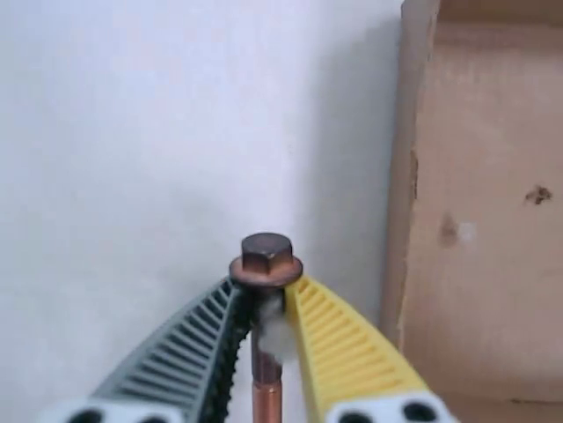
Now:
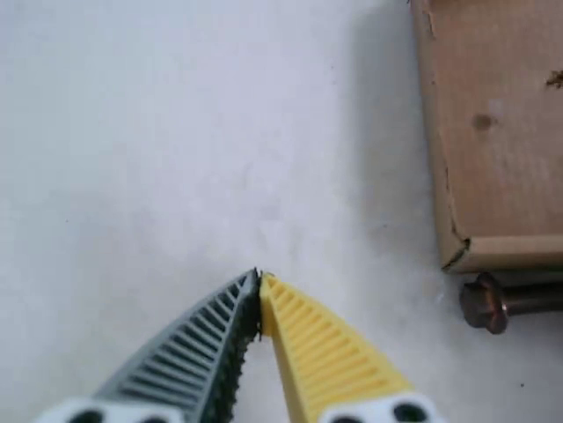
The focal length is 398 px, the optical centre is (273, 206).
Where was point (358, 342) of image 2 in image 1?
on the gripper
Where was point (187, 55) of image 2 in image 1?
[103, 105]
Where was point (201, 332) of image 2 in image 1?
on the gripper
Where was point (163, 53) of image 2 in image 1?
[69, 98]
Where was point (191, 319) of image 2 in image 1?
on the gripper
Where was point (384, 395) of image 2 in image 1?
on the gripper
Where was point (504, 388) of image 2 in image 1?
out of view
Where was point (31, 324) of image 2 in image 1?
out of view
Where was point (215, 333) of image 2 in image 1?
on the gripper
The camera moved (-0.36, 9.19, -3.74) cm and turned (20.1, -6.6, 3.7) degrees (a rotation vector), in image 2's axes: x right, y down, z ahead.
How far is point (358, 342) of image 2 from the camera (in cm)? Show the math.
Match in image 1: it moves with the camera, so can't triangulate
Estimated depth ≈ 9.9 cm
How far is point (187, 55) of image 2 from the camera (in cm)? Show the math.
Match in image 1: (103, 105)
Lens distortion: small
Corrected for the turn = (103, 105) rotated by (-20.1, 6.6, -3.7) degrees = (157, 257)
Shift in y = 257 − 55 = 202 px
Pixels from centre = 257 − 206 = 51 px
Depth = (focal length × move down − pixels from centre × move ahead) ÷ shift = (398 × 9.19 − 51 × (-3.74)) ÷ 202 = (3657.62 − (-190.74)) ÷ 202 = 3848.36 ÷ 202 = 19.1 cm
